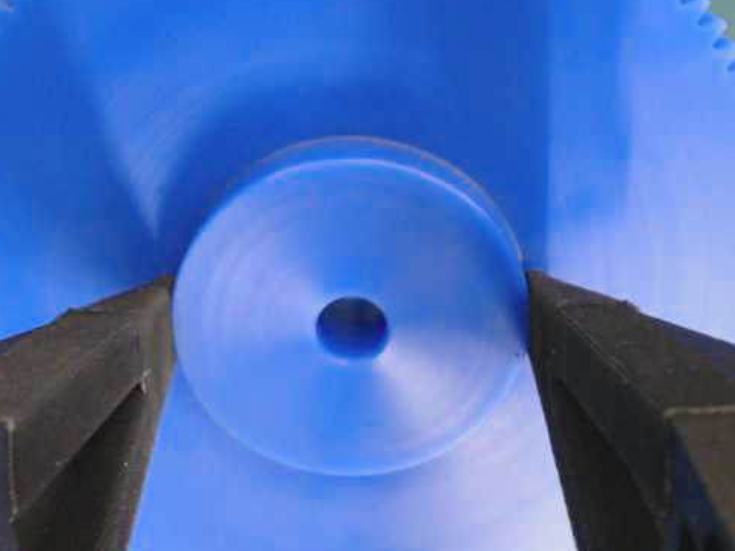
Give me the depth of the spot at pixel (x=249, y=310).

Roughly 16.2 centimetres from the viewpoint.

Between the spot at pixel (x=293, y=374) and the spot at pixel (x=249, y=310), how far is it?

They're about 1.4 centimetres apart.

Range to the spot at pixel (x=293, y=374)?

About 16.6 centimetres.

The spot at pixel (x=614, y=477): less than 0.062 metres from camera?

nope

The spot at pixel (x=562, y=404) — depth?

The spot at pixel (x=562, y=404) sits about 14.3 centimetres away.

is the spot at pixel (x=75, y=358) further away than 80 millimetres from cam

yep

